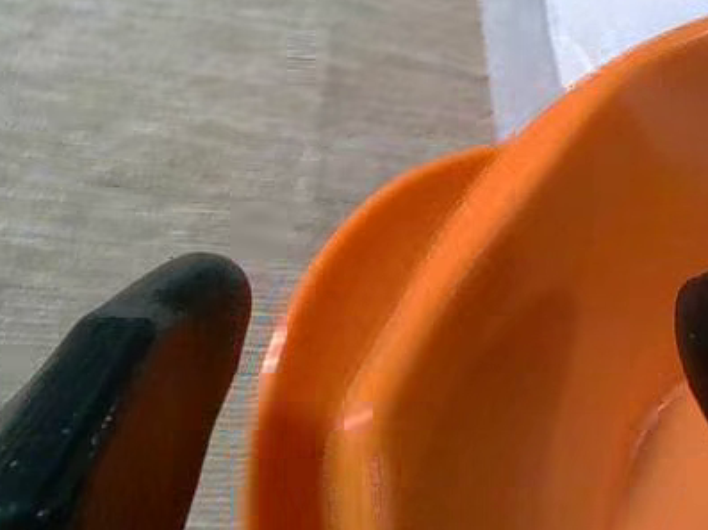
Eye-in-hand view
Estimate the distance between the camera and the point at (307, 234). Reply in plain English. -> From the lens, the point at (307, 234) is about 6.3 inches away.
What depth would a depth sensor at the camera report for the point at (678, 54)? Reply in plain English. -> From where the picture was taken, the point at (678, 54) is about 4.4 inches away.
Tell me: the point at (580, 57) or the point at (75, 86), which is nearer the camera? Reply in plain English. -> Of the point at (580, 57) and the point at (75, 86), the lower depth value goes to the point at (75, 86).
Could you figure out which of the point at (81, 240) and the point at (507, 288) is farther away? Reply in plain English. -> Between the point at (81, 240) and the point at (507, 288), the more distant from the lens is the point at (81, 240).
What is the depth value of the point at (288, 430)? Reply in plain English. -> From where the picture was taken, the point at (288, 430) is about 4.6 inches away.
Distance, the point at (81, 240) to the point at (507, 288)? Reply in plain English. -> Between the point at (81, 240) and the point at (507, 288), the distance is 3.7 inches.
